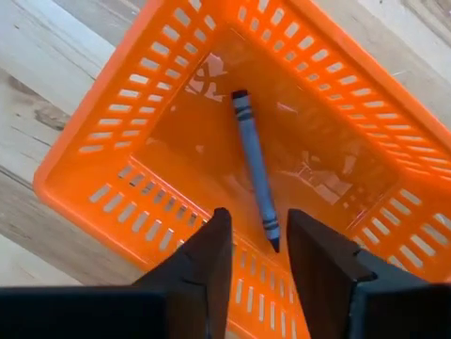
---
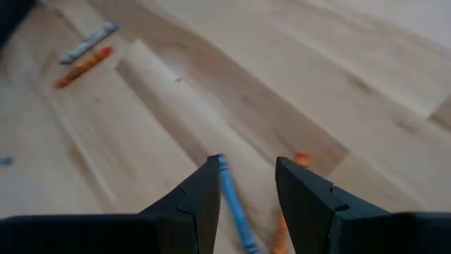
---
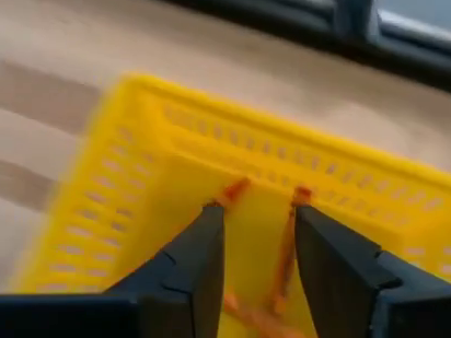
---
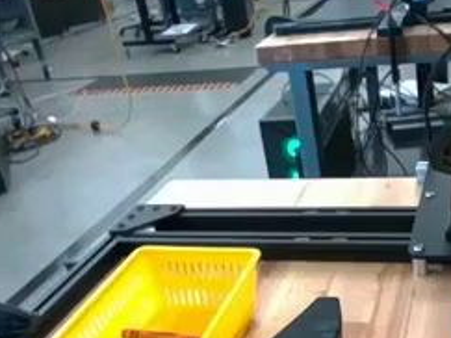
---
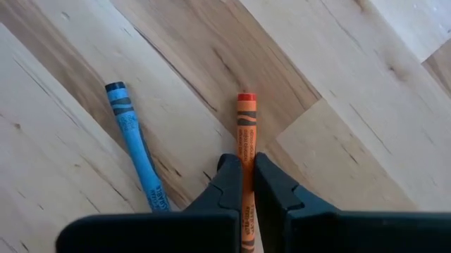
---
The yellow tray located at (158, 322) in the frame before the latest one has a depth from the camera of 52 cm.
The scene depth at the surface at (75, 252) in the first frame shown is 19 cm.
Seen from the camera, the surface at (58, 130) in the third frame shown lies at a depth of 19 cm.
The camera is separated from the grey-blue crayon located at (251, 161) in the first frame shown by 16 cm.
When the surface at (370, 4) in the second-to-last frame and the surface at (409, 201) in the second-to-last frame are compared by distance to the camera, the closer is the surface at (409, 201) in the second-to-last frame.
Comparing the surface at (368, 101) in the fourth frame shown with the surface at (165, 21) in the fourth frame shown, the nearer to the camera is the surface at (368, 101) in the fourth frame shown.
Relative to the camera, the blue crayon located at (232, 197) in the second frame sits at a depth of 17 cm.
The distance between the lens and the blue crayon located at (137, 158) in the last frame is 10 cm.
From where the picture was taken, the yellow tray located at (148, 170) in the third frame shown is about 17 cm away.
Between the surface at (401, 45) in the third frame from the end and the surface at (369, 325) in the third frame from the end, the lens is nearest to the surface at (369, 325) in the third frame from the end.
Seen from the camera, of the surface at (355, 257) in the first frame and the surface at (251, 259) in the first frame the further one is the surface at (251, 259) in the first frame.
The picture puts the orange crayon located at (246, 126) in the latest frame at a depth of 10 cm.
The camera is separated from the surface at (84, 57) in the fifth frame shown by 10 cm.
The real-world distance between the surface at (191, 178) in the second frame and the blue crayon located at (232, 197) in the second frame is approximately 10 cm.
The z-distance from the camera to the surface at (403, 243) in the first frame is 14 cm.
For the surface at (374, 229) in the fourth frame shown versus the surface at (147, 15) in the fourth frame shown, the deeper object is the surface at (147, 15) in the fourth frame shown.
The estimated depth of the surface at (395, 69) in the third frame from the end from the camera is 20 cm.
